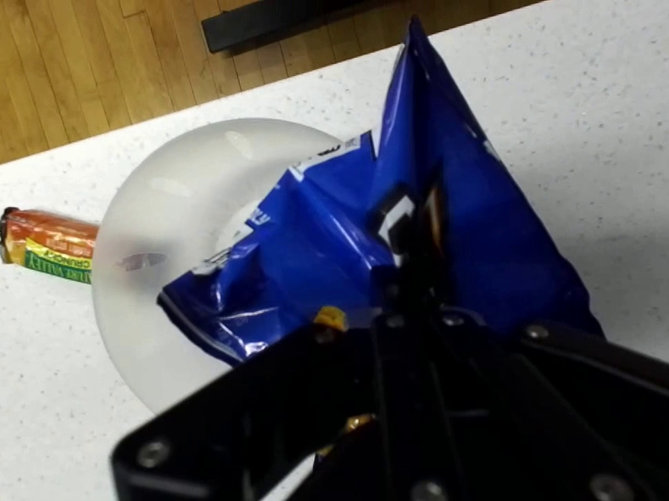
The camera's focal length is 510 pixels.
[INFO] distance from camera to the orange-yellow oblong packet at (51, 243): 36 cm
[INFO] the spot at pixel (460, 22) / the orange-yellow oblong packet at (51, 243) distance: 107 cm
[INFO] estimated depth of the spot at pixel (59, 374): 41 cm
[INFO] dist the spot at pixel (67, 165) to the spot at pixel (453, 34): 29 cm
